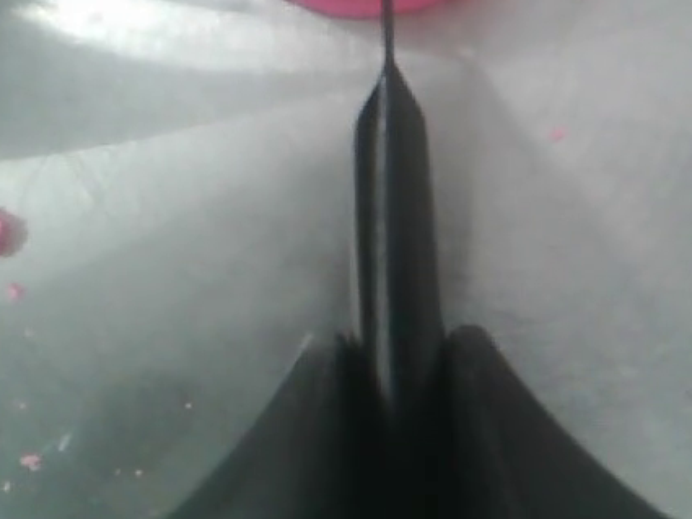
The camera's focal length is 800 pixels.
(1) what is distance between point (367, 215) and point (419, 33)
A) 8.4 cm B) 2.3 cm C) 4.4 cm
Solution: C)
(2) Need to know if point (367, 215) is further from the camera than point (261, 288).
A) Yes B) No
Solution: B)
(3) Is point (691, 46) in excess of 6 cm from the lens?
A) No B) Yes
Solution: B)
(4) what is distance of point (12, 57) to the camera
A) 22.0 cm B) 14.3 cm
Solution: B)
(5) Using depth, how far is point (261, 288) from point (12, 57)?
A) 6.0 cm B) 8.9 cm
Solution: A)
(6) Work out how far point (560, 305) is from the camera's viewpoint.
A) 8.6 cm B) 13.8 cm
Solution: B)
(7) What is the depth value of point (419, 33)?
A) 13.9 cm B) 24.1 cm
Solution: A)
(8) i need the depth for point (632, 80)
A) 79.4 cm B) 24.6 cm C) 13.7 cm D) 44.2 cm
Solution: C)
